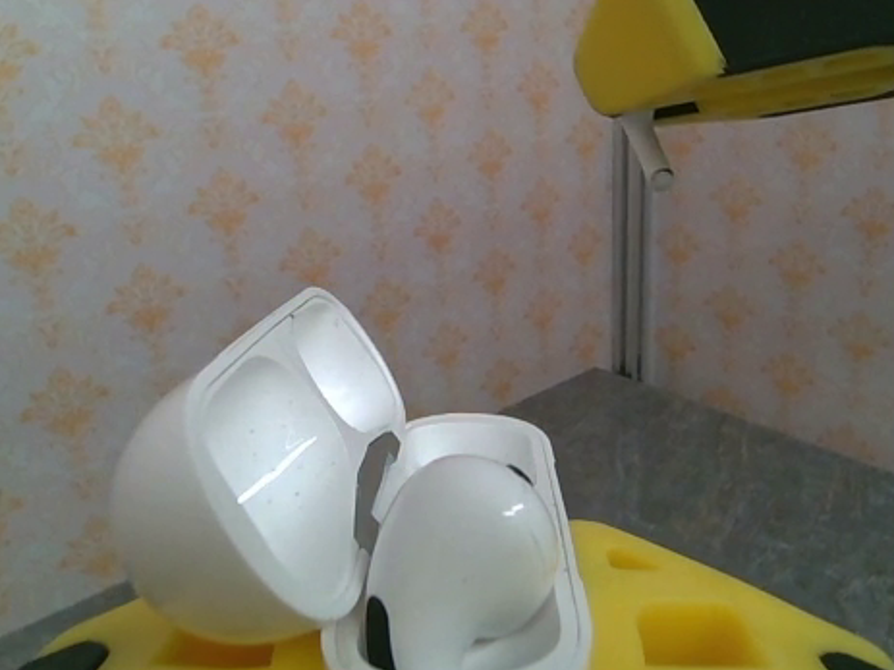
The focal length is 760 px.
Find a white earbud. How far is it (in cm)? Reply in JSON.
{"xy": [466, 557], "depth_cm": 6.0}
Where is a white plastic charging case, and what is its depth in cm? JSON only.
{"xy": [234, 489], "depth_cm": 5.5}
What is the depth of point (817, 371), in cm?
78.8
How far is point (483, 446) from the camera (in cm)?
9.6
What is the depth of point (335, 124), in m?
0.653
